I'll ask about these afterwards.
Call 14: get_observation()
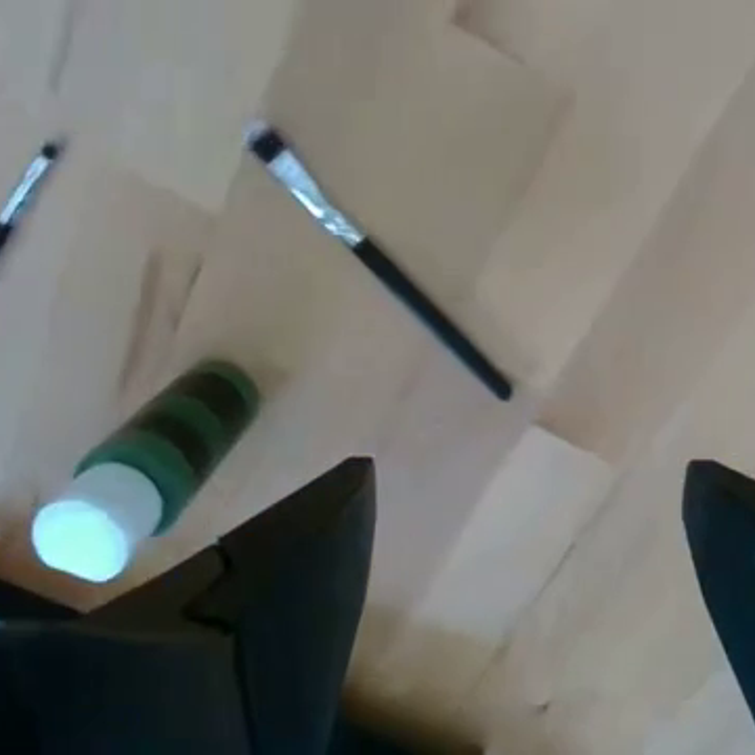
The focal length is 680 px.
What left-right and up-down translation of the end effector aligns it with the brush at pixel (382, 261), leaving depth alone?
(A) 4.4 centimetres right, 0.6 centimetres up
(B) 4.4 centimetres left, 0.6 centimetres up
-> (B) 4.4 centimetres left, 0.6 centimetres up
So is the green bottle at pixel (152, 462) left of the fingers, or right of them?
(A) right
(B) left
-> (B) left
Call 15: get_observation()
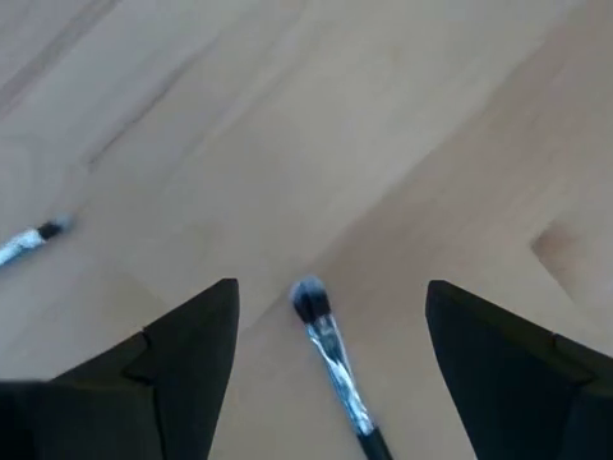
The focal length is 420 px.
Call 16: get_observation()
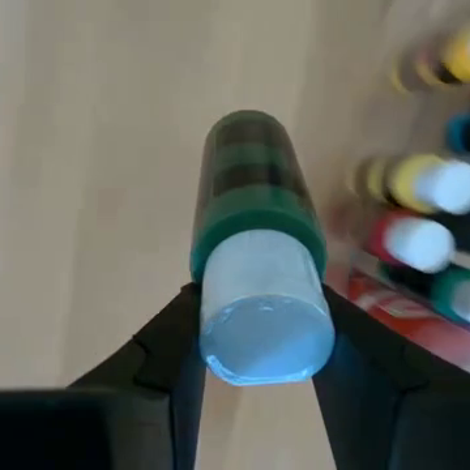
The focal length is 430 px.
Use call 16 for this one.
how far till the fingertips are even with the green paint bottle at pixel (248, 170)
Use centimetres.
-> 1.6 centimetres
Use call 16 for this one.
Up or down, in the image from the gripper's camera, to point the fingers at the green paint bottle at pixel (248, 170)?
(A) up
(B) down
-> (A) up
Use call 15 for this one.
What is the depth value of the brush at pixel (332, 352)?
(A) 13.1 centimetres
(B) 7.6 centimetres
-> (A) 13.1 centimetres
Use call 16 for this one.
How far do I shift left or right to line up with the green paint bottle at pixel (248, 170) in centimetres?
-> 0.3 centimetres left
